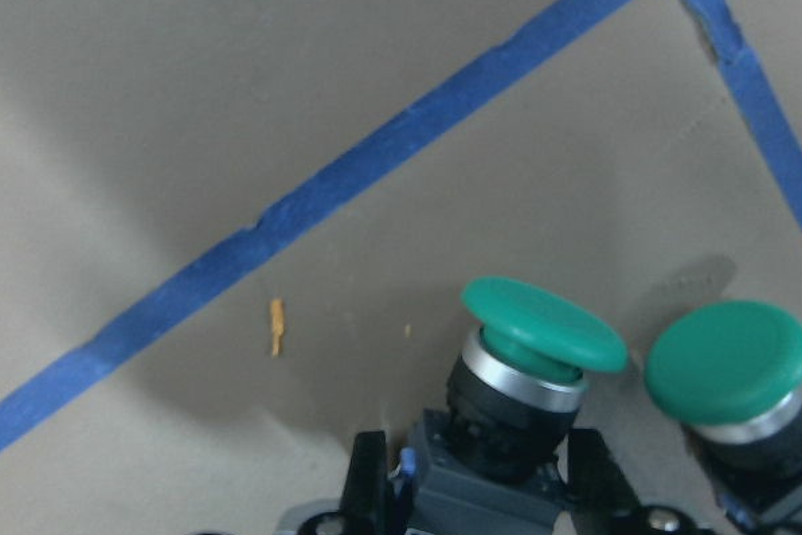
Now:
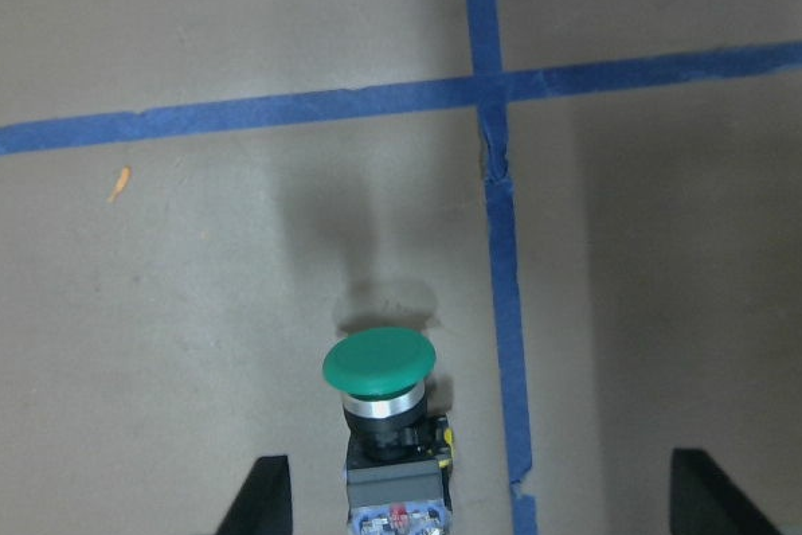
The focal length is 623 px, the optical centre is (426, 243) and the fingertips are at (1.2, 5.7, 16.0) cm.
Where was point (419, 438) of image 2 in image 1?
out of view
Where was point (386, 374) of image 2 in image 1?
[764, 377]
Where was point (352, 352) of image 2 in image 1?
[693, 370]
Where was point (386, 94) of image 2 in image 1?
[547, 26]
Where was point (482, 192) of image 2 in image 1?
[723, 82]
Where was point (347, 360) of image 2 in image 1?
[697, 383]
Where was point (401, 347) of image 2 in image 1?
[752, 335]
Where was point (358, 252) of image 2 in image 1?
[610, 242]
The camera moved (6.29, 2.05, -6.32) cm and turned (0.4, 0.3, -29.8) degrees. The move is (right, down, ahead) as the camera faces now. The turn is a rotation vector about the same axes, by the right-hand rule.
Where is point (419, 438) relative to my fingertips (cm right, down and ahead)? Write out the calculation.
Match in image 1: out of view, so can't triangulate
Depth by eye ≈ 21.3 cm
Right of the camera = (x - centre x) * depth / focal length = (419 - 426) * 21.3 / 623 = -0.2 cm
Down from the camera = (y - centre y) * depth / focal length = (438 - 243) * 21.3 / 623 = 6.7 cm
Offset = (right, down, depth) - fingertips = (-0.2, 6.7, 21.3) - (1.2, 5.7, 16.0) = (-1.4, 1.0, 5.3) cm
Between the fingers? no
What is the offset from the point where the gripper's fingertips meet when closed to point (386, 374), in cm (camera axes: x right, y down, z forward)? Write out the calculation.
Match in image 1: (764, 377)
Lens distortion: small
Without the rotation = (764, 377) rotated by (-0.4, -0.3, 29.8) degrees = (648, 531)
Shift in x = 648 - 386 = 262 px
Pixels from centre = 648 - 426 = 222 px
Depth = (focal length * move right - pixels from centre * move ahead) / shift = (623 * 6.29 - 222 * (-6.32)) / 262 = (3918.67 - (-1403.04)) / 262 = 5321.71 / 262 = 20.3 cm
Right of the camera = (x - centre x) * depth / focal length = (386 - 426) * 20.3 / 623 = -1.3 cm
Down from the camera = (y - centre y) * depth / focal length = (374 - 243) * 20.3 / 623 = 4.3 cm
Offset = (right, down, depth) - fingertips = (-1.3, 4.3, 20.3) - (1.2, 5.7, 16.0) = (-2.5, -1.4, 4.3) cm
Between the fingers? no
